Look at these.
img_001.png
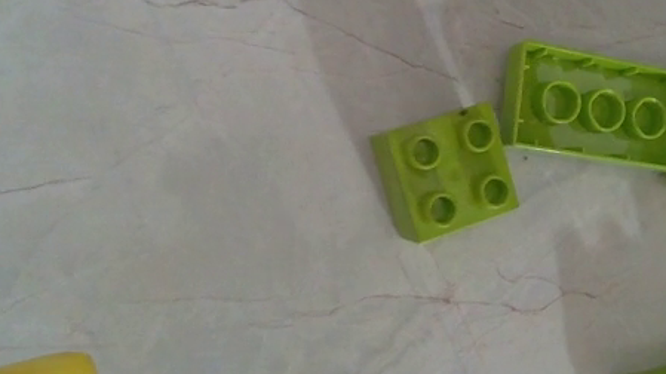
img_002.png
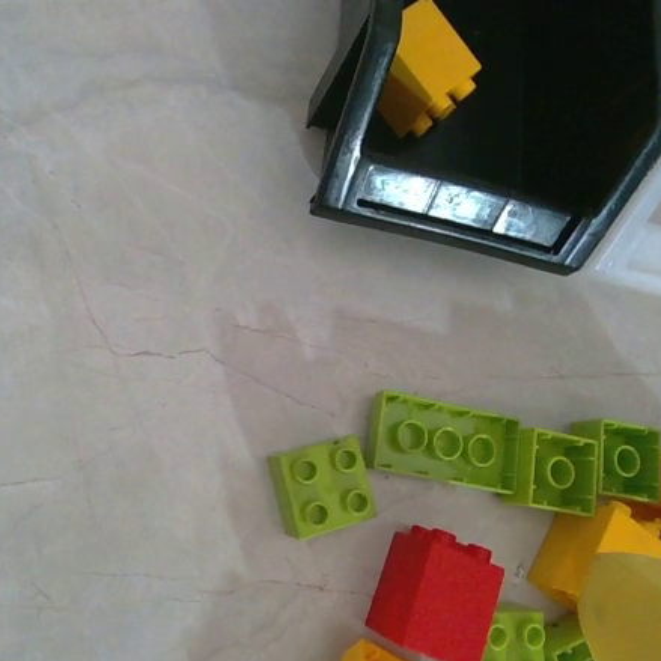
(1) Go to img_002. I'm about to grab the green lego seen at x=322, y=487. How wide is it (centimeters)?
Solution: ~3.5 centimetres
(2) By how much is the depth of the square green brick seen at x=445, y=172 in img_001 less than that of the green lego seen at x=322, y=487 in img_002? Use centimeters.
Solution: 5.8 centimetres
